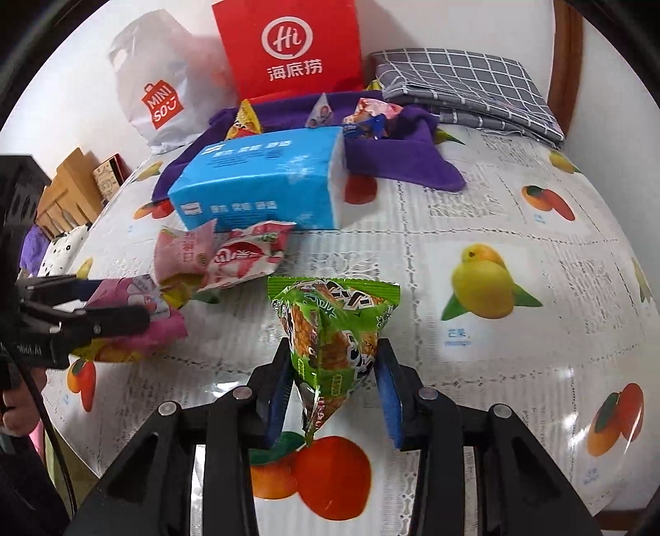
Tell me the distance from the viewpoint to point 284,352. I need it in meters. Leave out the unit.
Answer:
0.103
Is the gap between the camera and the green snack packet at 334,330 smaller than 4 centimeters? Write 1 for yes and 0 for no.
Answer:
0
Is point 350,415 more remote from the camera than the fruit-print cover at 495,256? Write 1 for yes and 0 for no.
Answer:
0
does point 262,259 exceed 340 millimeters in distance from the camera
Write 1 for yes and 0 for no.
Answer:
0
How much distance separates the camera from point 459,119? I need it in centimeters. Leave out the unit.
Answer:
29.0
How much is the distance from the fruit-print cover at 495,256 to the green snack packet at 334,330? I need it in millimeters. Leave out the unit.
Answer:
158
